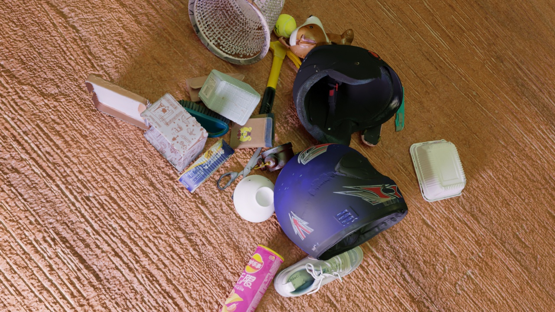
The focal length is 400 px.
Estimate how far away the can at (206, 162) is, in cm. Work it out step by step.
Edges: (184, 185), (228, 144)
True size ≈ 14.5 cm
Size in the image = sqrt((228 - 184)^2 + (185 - 144)^2) = 60 px
Distance = focal length * true size / size in the image = 400 * 14.5 / 60 = 96.7 cm
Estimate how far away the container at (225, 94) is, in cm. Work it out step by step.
Edges: (203, 83), (254, 110)
True size ≈ 13.7 cm
Size in the image = sqrt((254 - 203)^2 + (110 - 83)^2) = 58 px
Distance = focal length * true size / size in the image = 400 * 13.7 / 58 = 94.5 cm
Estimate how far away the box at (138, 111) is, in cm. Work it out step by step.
Edges: (90, 74), (197, 156)
True size ≈ 30.2 cm
Size in the image = sqrt((197 - 90)^2 + (156 - 74)^2) = 135 px
Distance = focal length * true size / size in the image = 400 * 30.2 / 135 = 89.5 cm
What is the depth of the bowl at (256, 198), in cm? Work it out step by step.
Edges: (254, 174), (254, 222)
True size ≈ 11.7 cm
Size in the image = 222 - 174 = 48 px
Distance = focal length * true size / size in the image = 400 * 11.7 / 48 = 97.5 cm
